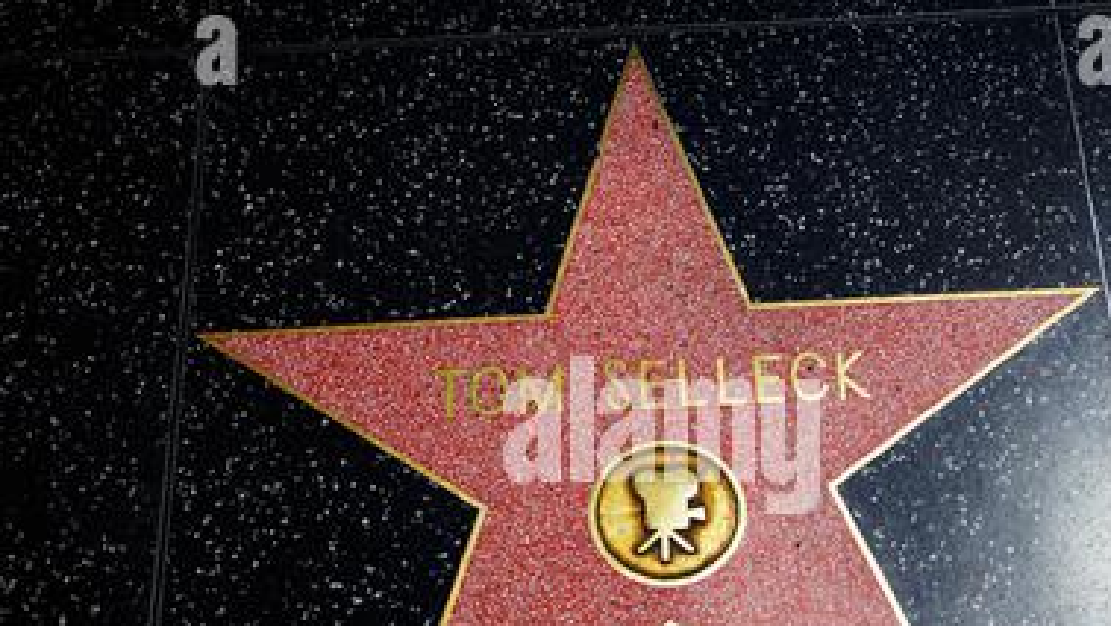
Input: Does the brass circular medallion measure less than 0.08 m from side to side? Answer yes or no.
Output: no
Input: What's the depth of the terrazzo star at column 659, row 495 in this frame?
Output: about 1.39 m
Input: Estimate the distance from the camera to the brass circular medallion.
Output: about 1.39 m
